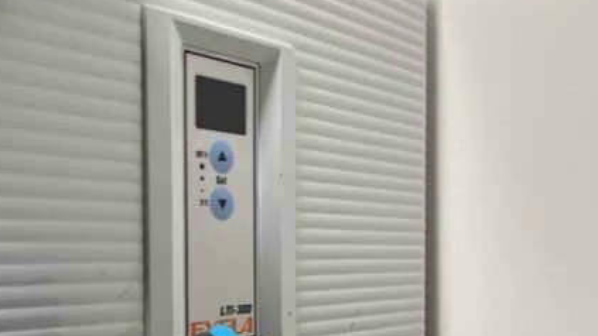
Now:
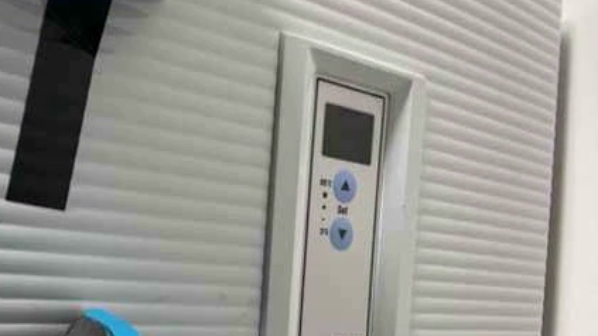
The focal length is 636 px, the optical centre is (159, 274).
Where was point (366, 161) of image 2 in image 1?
[241, 131]
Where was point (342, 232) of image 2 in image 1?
[222, 201]
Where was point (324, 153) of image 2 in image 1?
[198, 125]
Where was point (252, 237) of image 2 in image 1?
[129, 213]
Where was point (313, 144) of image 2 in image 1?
[185, 117]
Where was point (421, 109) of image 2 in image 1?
[292, 78]
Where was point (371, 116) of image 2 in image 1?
[242, 87]
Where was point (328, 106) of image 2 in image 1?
[198, 78]
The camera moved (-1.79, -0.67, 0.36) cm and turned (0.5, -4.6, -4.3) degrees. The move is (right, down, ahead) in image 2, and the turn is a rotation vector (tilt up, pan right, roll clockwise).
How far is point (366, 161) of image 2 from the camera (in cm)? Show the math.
Same point in image 1: (241, 131)
Lens distortion: small
Without the rotation = (241, 131) rotated by (-0.5, 4.6, 4.3) degrees = (304, 143)
Disparity in x = 304 - 366 = -62 px
Pixels from centre = 304 - 159 = 145 px
Depth = (focal length * move right - pixels from centre * move ahead) / disparity = (636 * (-1.79) - 145 * 0.36) / (-62) = (-1138.44 - 52.2) / (-62) = -1190.64 / (-62) = 19.2 cm
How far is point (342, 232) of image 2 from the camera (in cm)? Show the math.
Same point in image 1: (222, 201)
Lens distortion: small
Without the rotation = (222, 201) rotated by (-0.5, 4.6, 4.3) degrees = (279, 213)
Disparity in x = 279 - 342 = -63 px
Pixels from centre = 279 - 159 = 120 px
Depth = (focal length * move right - pixels from centre * move ahead) / disparity = (636 * (-1.79) - 120 * 0.36) / (-63) = (-1138.44 - 43.2) / (-63) = -1181.64 / (-63) = 18.8 cm
